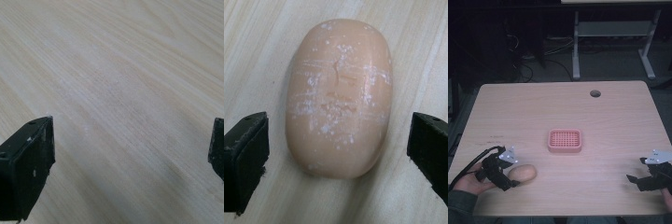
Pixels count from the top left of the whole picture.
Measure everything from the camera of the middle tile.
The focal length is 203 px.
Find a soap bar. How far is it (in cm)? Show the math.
Position in the image: (338, 95)
Opposite edges: (328, 176), (350, 19)
Size in pixels = √((350 − 328)² + (176 − 19)²) = 159 px
Real size ≈ 9.1 cm
Distance = focal length × real size ÷ size in pixels = 203 × 9.1 ÷ 159 = 11.6 cm
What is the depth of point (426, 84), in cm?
13.3
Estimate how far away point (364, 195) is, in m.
0.126
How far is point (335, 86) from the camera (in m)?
0.107
